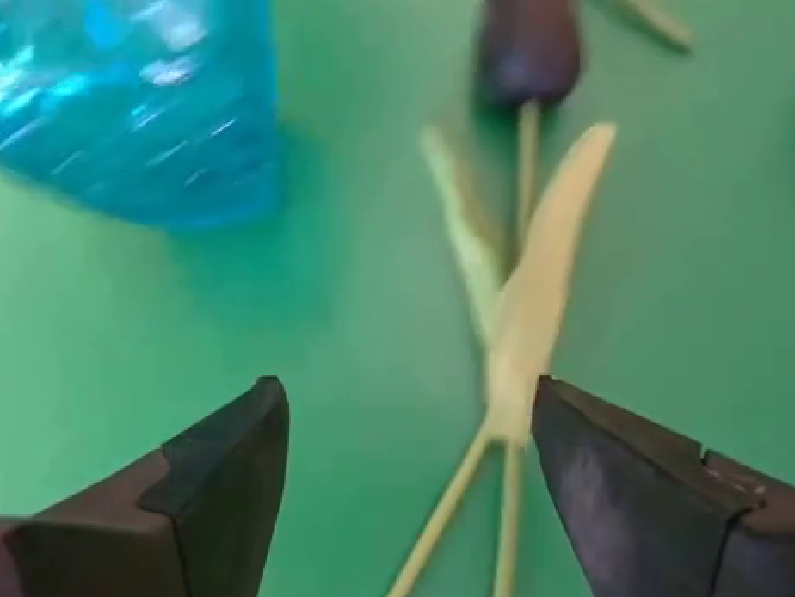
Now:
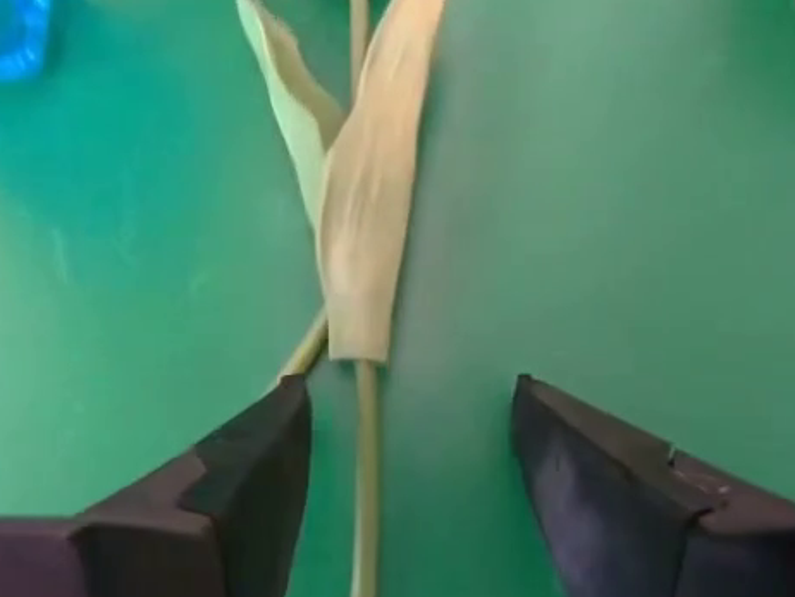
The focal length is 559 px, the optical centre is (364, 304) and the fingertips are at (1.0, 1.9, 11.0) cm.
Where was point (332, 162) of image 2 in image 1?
[504, 301]
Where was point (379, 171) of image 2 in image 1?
[538, 306]
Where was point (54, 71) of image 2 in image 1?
[280, 212]
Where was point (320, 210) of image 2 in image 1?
[495, 331]
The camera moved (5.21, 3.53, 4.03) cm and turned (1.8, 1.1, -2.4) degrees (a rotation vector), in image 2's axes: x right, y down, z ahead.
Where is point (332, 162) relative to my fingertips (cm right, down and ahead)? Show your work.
Match in image 1: (504, 301)
Lens distortion: small
With the camera's turn undone = (504, 301) rotated by (-1.8, -1.1, 2.4) degrees = (492, 324)
Shift in y = 324 - 162 = 162 px
Pixels from centre = 324 - 304 = 20 px
Depth = (focal length * move down - pixels from centre * move ahead) / shift = (559 * 3.53 - 20 * 4.03) / 162 = (1973.27 - 80.6) / 162 = 1892.67 / 162 = 11.7 cm
Right of the camera = (x - centre x) * depth / focal length = (332 - 364) * 11.7 / 559 = -0.7 cm
Down from the camera = (y - centre y) * depth / focal length = (162 - 304) * 11.7 / 559 = -3.0 cm
From the fingertips = (right, down, depth) - fingertips = (-0.7, -3.0, 11.7) - (1.0, 1.9, 11.0) = (-1.7, -4.9, 0.7) cm
Would the fingertips close on that exact spot? no
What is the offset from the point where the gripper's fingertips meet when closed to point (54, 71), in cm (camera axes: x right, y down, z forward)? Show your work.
Match in image 1: (280, 212)
Lens distortion: small
With the camera's turn undone = (280, 212) rotated by (-1.8, -1.1, 2.4) degrees = (273, 226)
Shift in x = 273 - 54 = 219 px
Pixels from centre = 273 - 364 = -91 px
Depth = (focal length * move right - pixels from centre * move ahead) / shift = (559 * 5.21 - (-91) * 4.03) / 219 = (2912.39 - (-366.73)) / 219 = 3279.12 / 219 = 15.0 cm
Right of the camera = (x - centre x) * depth / focal length = (54 - 364) * 15.0 / 559 = -8.3 cm
Down from the camera = (y - centre y) * depth / focal length = (71 - 304) * 15.0 / 559 = -6.3 cm
From the fingertips = (right, down, depth) - fingertips = (-8.3, -6.3, 15.0) - (1.0, 1.9, 11.0) = (-9.3, -8.2, 4.0) cm
Would the fingertips close on that exact spot? no
